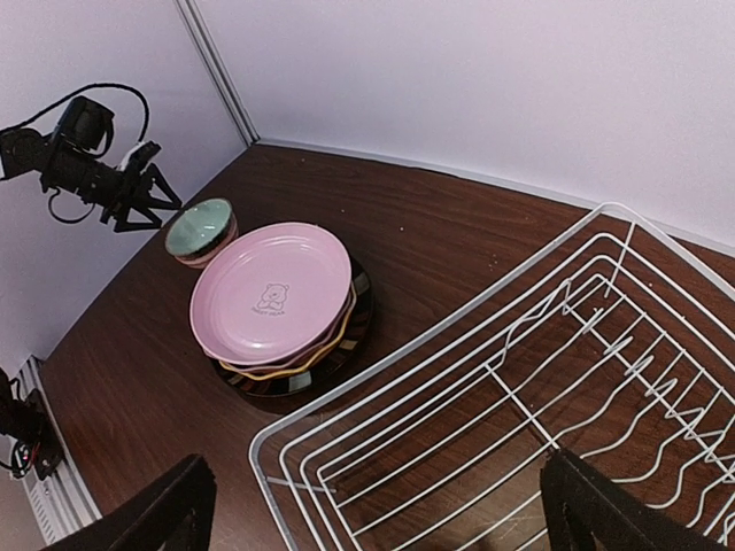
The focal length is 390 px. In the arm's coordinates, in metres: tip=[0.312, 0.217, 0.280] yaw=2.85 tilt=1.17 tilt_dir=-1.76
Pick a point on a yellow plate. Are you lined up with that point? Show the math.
Yellow plate: at (299, 370)
Going straight down, the gripper lands at: (451, 536)
Offset right in the picture ≈ -0.138 m
Offset up in the picture ≈ 0.170 m
Picture right, in the arm's axes = (cos(yaw), sin(yaw)) = (cos(2.85), sin(2.85)) = (-0.958, 0.287)
Picture up, in the arm's axes = (-sin(yaw), cos(yaw)) = (-0.287, -0.958)
Move = offset right * picture right + offset up * picture up = -0.138 * (-0.958, 0.287) + 0.170 * (-0.287, -0.958) = (0.083, -0.202) m
Goal = tip + move = (0.312, 0.217) + (0.083, -0.202) = (0.395, 0.015) m
Distance to move = sqrt(0.083^2 + (-0.202)^2) = 0.218 m
Lined up (within 0.02 m)? 0.218 >= 0.02, so no
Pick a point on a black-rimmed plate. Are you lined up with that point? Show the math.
Black-rimmed plate: at (357, 308)
Going straight down, the gripper lands at: (451, 536)
Offset right in the picture ≈ -0.081 m
Offset up in the picture ≈ 0.251 m
Picture right, in the arm's axes = (cos(yaw), sin(yaw)) = (cos(2.85), sin(2.85)) = (-0.958, 0.287)
Picture up, in the arm's axes = (-sin(yaw), cos(yaw)) = (-0.287, -0.958)
Move = offset right * picture right + offset up * picture up = -0.081 * (-0.958, 0.287) + 0.251 * (-0.287, -0.958) = (0.006, -0.264) m
Goal = tip + move = (0.312, 0.217) + (0.006, -0.264) = (0.318, -0.047) m
Distance to move = sqrt(0.006^2 + (-0.264)^2) = 0.264 m
Lined up (within 0.02 m)? 0.264 >= 0.02, so no
